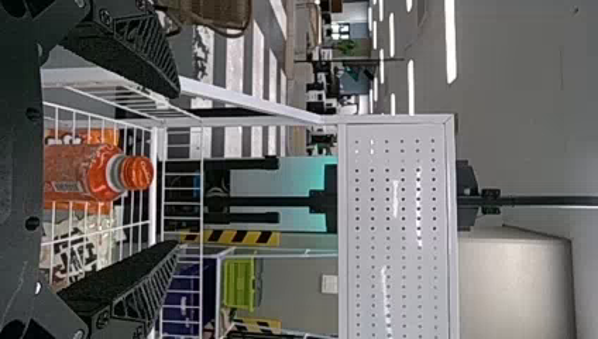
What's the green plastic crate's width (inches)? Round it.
7 inches
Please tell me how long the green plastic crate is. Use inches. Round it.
12 inches
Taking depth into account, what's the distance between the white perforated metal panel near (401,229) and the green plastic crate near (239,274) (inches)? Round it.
63 inches
